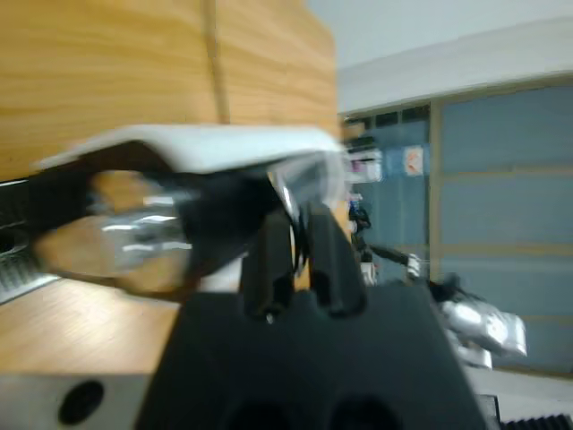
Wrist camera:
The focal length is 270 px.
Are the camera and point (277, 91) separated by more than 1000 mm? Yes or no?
no
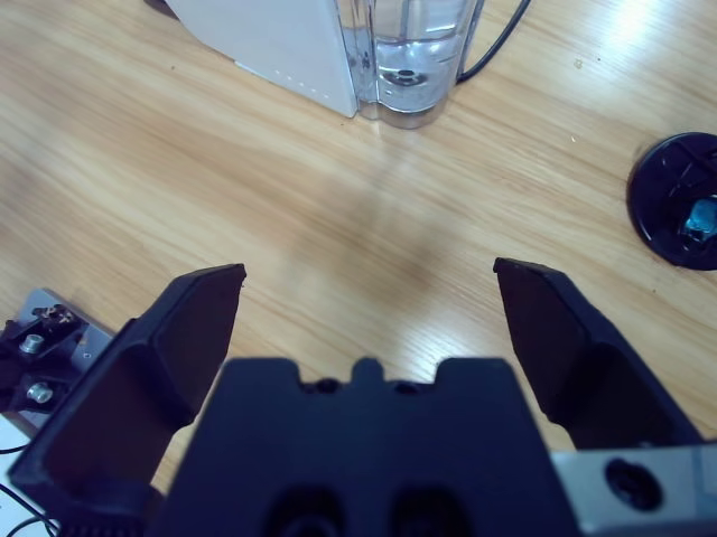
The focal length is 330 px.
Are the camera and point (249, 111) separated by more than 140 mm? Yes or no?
yes
